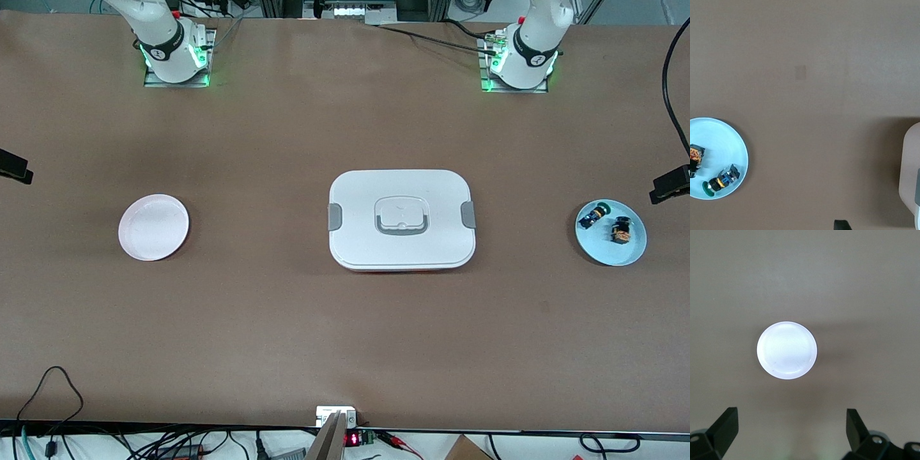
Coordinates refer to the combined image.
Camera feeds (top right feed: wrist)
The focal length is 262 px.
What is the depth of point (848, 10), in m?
0.527
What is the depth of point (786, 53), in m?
0.543
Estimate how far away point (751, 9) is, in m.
0.530
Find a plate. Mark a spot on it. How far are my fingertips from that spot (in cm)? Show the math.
Where the fingertips would meet: at (758, 227), depth ≈ 16.4 cm
Plate: at (715, 141), depth ≈ 57.4 cm
Forward = object depth - fingertip depth = 57.4 - 16.4 = 41.0 cm
Right of the fingertips ≈ -12.1 cm
Down from the fingertips ≈ -3.4 cm
Total distance = √(forward² + right² + down²) = √(41.0² + (-12.1)² + (-3.4)²) = 42.9 cm
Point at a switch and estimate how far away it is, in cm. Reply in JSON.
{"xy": [692, 160], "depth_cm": 55.2}
